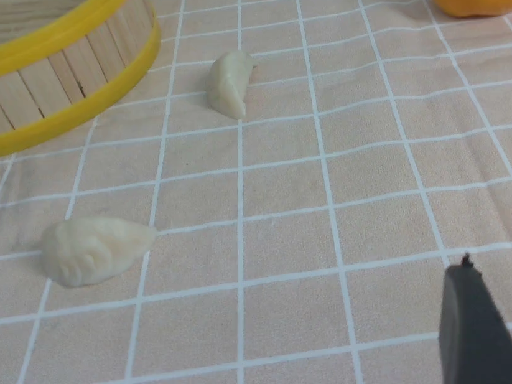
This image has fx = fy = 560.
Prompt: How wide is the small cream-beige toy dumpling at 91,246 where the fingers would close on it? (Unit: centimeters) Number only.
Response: 3.2

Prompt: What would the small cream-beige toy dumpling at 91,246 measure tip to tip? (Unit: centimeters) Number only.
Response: 5.4

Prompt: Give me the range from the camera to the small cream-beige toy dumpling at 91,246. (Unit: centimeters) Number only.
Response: 27.0

